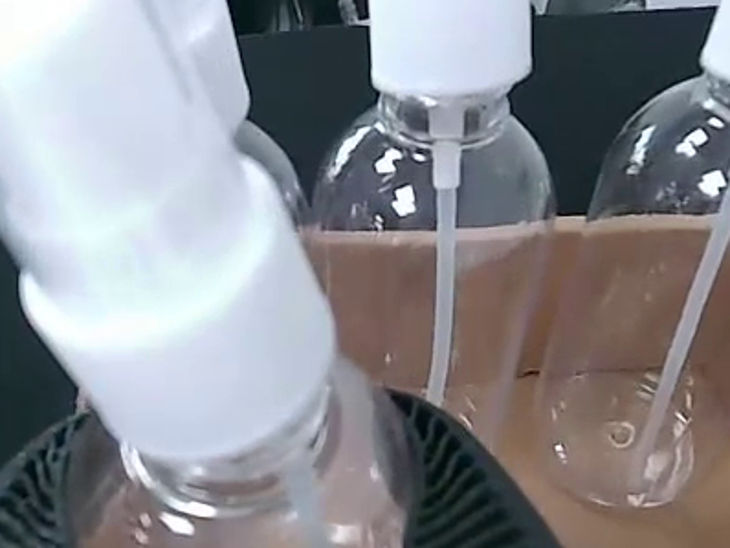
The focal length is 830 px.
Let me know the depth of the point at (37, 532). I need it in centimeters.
9.4 centimetres
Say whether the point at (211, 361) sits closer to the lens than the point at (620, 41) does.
Yep
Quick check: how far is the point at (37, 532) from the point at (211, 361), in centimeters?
3.6 centimetres
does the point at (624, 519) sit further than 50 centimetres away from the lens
Nope
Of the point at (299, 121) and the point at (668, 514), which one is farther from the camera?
The point at (299, 121)
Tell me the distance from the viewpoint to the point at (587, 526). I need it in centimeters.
19.2 centimetres
